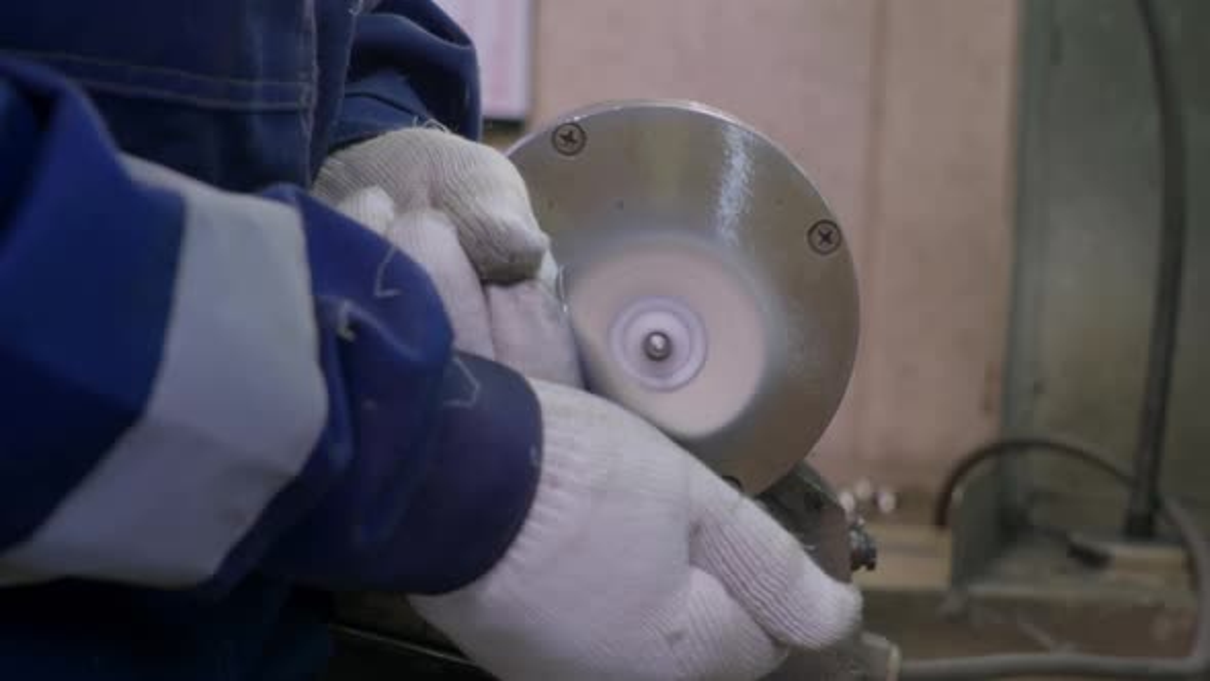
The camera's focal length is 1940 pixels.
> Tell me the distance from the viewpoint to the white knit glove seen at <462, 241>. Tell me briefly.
The distance from the camera to the white knit glove seen at <462, 241> is 75.7 cm.
